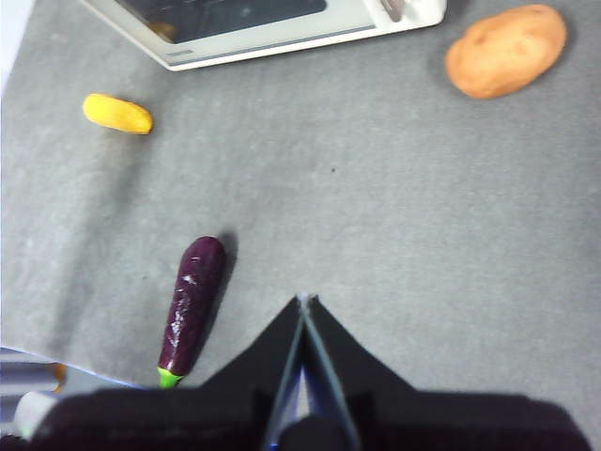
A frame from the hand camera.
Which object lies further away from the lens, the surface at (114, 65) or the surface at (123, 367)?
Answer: The surface at (114, 65)
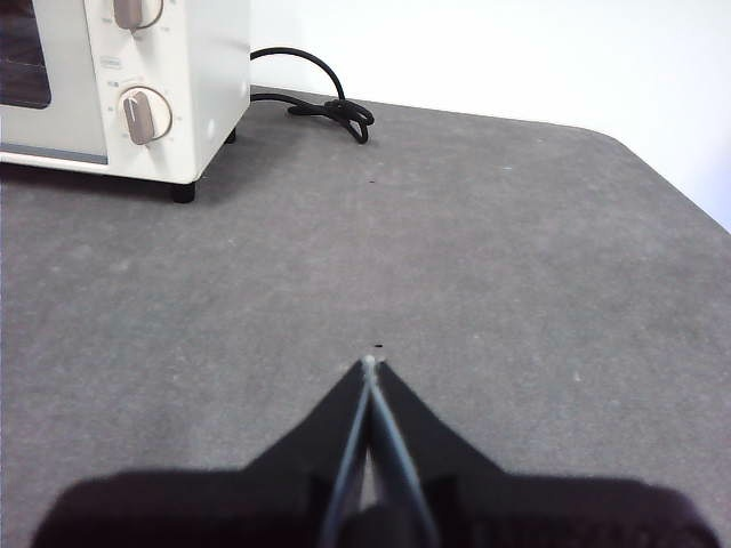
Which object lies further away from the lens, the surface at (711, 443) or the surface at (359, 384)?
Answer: The surface at (711, 443)
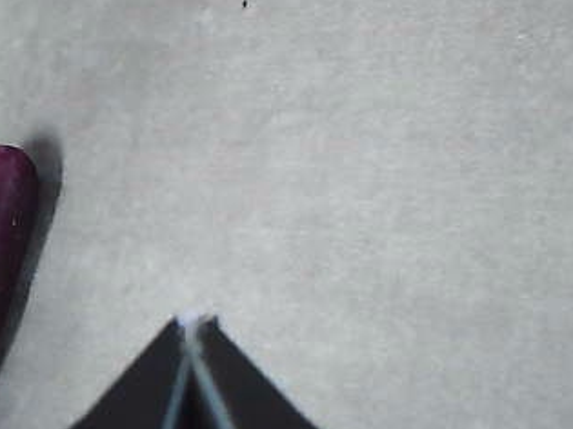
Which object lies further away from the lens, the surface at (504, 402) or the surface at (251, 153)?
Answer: The surface at (251, 153)
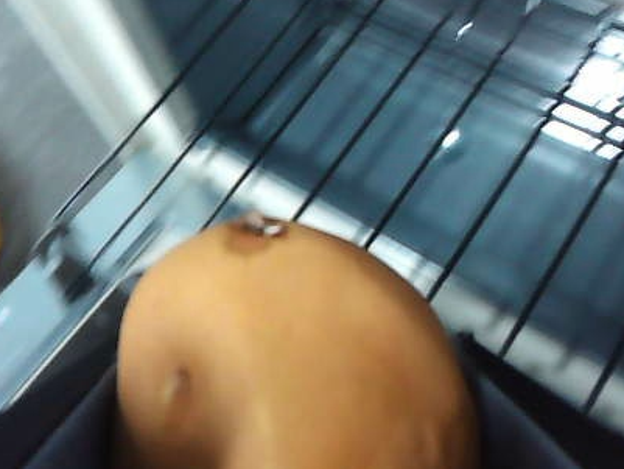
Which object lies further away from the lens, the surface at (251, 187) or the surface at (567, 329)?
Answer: The surface at (251, 187)
